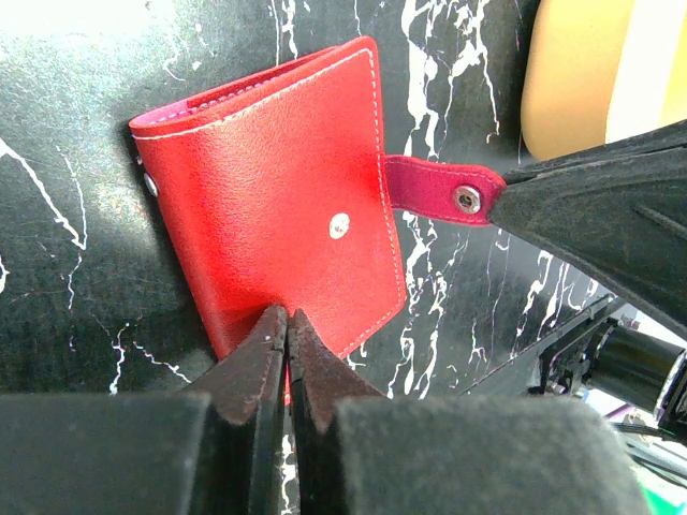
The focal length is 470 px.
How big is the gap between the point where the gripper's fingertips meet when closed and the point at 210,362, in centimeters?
3.0

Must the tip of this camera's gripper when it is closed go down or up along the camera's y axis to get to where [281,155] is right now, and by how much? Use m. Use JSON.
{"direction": "up", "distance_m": 0.047}

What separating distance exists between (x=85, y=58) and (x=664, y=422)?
45.9cm

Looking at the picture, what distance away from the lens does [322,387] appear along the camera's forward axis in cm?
8.2

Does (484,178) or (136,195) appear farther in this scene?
(484,178)

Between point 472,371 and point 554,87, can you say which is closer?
point 554,87

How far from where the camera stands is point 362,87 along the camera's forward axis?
13.7 cm

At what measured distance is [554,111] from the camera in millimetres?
219

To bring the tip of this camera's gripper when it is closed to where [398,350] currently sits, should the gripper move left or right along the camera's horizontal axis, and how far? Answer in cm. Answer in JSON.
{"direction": "right", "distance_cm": 4.5}

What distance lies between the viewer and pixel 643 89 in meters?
0.308

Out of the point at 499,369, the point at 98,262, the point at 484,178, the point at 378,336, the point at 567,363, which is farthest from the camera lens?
the point at 567,363

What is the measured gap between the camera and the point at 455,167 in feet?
0.473

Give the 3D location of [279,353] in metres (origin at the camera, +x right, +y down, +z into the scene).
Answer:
(-0.016, 0.023, 0.111)

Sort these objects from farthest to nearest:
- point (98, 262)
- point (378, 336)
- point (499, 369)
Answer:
point (499, 369), point (378, 336), point (98, 262)

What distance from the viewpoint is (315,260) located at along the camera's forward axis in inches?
5.83

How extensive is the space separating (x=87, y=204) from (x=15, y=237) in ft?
0.059

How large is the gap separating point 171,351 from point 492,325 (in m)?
0.213

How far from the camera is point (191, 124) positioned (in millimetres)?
104

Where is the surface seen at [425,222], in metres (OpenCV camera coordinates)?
(0.036, -0.016, 0.213)

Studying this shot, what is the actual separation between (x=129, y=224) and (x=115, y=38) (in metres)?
0.046

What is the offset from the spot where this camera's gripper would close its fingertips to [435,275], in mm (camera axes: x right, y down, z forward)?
(63, -10, 84)

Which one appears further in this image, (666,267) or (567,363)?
(567,363)

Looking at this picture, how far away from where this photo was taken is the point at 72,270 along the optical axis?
0.366 ft

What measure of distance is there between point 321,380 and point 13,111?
0.286ft

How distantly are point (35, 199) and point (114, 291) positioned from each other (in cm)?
3.2

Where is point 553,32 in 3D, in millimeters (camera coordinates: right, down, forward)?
(90, -97, 211)

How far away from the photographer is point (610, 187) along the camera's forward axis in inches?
4.98
